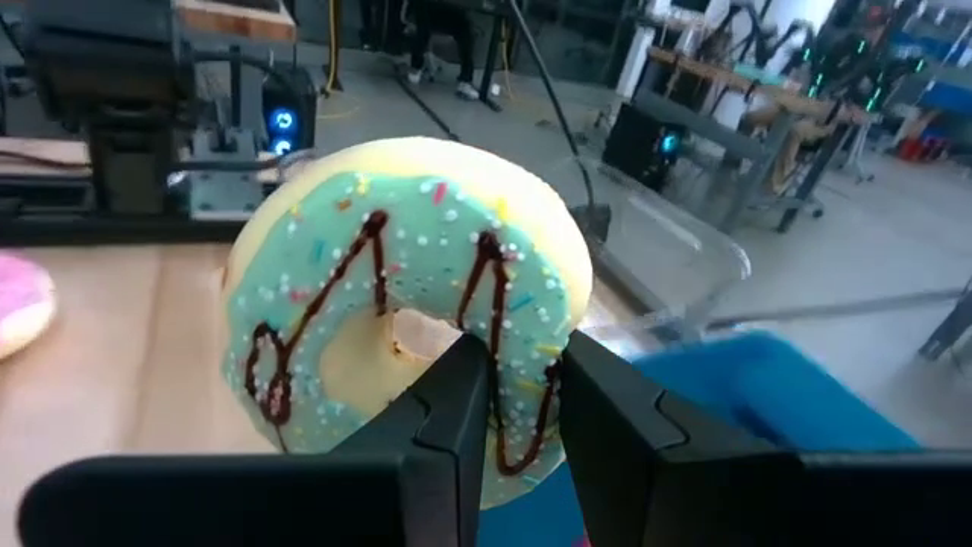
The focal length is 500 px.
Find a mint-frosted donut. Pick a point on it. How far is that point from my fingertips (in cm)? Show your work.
Where the fingertips would meet: pixel (531, 354), depth ≈ 10.9 cm
Mint-frosted donut: pixel (413, 225), depth ≈ 8.8 cm
Ahead = object depth − fingertip depth = 8.8 − 10.9 = -2.1 cm
Right of the fingertips ≈ -2.3 cm
Down from the fingertips ≈ -2.6 cm
Total distance = √(ahead² + right² + down²) = √((-2.1)² + (-2.3)² + (-2.6)²) = 4.1 cm
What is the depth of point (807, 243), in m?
3.150
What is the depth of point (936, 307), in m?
2.716
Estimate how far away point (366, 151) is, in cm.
9.0
